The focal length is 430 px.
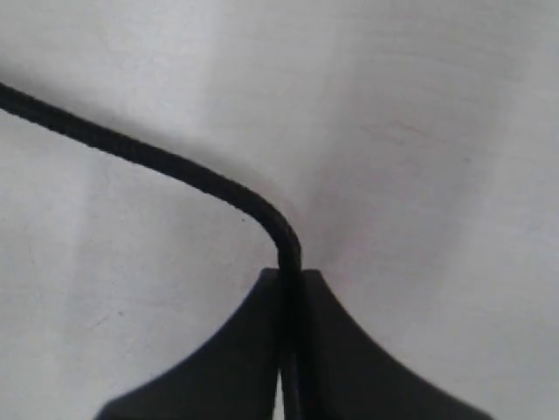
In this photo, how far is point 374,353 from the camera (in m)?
0.076

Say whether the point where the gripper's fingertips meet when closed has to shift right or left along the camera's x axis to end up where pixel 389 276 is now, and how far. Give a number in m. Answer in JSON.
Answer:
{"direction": "right", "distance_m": 0.035}

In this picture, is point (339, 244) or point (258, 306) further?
point (339, 244)

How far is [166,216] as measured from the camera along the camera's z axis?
135 mm

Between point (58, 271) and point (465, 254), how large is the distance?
131mm

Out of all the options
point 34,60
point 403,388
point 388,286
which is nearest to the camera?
point 403,388

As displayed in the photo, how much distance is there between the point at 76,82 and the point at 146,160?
0.029 metres

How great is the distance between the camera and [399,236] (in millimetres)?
141

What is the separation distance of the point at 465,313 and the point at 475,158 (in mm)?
54

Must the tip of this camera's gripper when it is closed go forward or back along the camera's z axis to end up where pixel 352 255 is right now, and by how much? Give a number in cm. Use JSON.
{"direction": "forward", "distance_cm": 2.2}

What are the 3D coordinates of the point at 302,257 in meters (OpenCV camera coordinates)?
(0.008, 0.021, 0.141)

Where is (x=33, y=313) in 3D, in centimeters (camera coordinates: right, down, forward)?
(-7.8, 3.9, 13.9)

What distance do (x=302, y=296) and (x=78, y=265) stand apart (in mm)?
76

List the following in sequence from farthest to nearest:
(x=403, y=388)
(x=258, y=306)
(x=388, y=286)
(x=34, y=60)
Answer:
(x=388, y=286)
(x=34, y=60)
(x=258, y=306)
(x=403, y=388)

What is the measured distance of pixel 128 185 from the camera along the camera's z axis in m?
0.132

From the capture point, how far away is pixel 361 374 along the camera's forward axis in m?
0.068

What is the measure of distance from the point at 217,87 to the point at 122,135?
0.032 metres

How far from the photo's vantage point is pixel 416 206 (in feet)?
0.457

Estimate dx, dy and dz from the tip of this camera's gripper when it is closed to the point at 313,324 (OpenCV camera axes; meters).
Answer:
(0.006, -0.006, -0.029)

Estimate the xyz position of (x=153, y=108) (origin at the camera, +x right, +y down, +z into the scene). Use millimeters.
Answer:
(-37, -25, 127)

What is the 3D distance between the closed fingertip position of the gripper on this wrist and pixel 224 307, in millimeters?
31

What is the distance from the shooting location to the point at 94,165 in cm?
13.0

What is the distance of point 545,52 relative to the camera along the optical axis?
0.131 m

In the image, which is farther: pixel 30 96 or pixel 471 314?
pixel 471 314

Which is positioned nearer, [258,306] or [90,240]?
[258,306]

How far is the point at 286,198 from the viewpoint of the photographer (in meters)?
0.136

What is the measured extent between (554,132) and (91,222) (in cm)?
14.7
